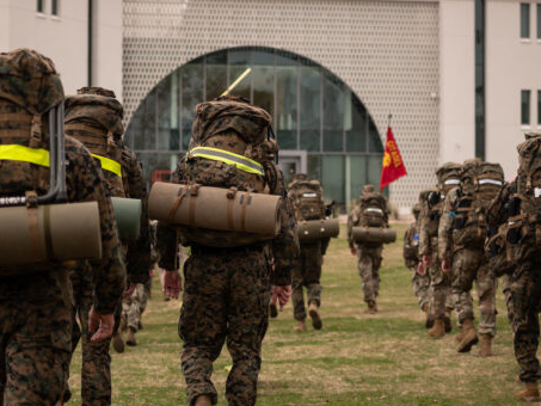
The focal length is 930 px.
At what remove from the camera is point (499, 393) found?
338 inches

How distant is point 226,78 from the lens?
169 feet

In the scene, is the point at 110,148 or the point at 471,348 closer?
the point at 110,148

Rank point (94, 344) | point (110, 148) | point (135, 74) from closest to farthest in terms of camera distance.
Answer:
point (94, 344) < point (110, 148) < point (135, 74)

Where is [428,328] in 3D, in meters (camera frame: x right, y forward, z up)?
(2.32, 13.63, -1.85)

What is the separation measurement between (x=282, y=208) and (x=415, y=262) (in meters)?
11.6

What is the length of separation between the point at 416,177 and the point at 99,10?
63.3 feet

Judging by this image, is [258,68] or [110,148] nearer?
[110,148]

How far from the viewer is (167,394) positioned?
8.65 metres

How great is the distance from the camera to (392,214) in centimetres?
4464

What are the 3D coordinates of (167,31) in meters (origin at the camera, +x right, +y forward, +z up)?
(-5.56, 50.93, 9.29)

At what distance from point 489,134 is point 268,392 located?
4442 cm

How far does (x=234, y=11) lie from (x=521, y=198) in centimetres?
4492

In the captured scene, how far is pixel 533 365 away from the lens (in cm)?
816

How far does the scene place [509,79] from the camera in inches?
2022

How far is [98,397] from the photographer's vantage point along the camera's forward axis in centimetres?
597

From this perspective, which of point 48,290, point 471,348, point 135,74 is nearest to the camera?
point 48,290

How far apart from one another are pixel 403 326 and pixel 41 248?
10815 mm

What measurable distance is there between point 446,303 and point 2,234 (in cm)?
1018

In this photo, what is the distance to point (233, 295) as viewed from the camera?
20.4 ft

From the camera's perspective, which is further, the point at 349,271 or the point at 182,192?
the point at 349,271

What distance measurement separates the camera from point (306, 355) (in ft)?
36.8

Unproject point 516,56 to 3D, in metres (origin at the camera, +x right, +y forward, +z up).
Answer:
(13.54, 51.36, 8.04)
